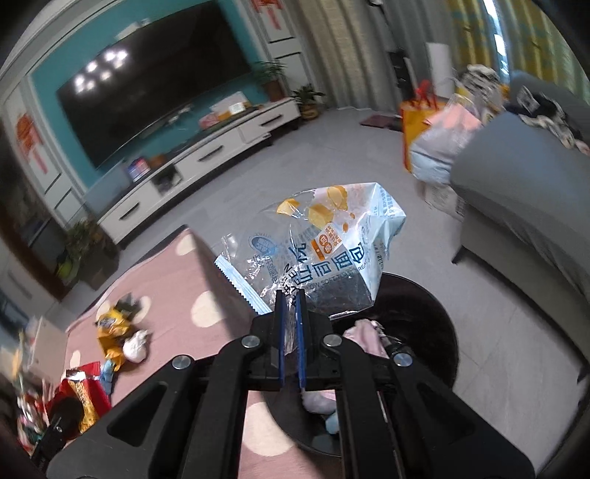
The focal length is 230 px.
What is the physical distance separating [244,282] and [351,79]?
2.423 meters

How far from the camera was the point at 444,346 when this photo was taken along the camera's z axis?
0.192m

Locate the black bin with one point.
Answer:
[416, 324]

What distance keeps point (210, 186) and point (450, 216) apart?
1.682m

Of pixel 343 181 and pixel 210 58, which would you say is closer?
pixel 343 181

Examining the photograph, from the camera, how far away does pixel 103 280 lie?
138.2cm

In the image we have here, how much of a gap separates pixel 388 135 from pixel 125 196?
207.6 centimetres

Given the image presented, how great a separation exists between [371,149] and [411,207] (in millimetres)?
651

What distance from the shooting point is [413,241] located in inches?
30.17

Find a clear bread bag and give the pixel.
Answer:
[332,250]

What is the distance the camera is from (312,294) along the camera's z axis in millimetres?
137

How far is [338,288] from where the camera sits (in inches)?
5.40

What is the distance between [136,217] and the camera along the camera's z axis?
1564 millimetres

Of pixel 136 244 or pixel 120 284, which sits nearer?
pixel 120 284

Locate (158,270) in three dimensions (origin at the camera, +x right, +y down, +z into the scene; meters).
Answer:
(-0.301, 0.071, 0.445)

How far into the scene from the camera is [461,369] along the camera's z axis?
0.413 metres

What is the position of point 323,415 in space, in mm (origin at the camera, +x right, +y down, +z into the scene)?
(47, 270, 267)

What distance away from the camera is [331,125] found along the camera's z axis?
6.142ft

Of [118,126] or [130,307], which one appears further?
[118,126]
